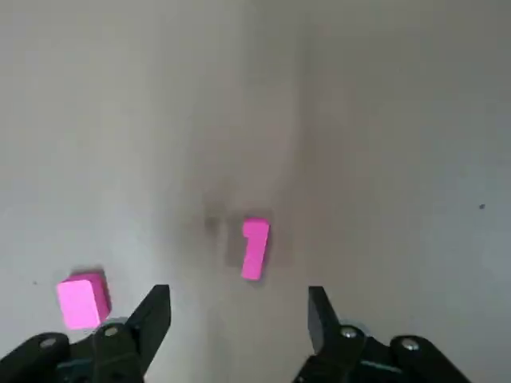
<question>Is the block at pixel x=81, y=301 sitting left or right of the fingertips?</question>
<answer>Left</answer>
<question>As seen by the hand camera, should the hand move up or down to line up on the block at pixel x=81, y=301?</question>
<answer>Down</answer>
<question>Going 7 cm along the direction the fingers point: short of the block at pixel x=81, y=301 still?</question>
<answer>No</answer>
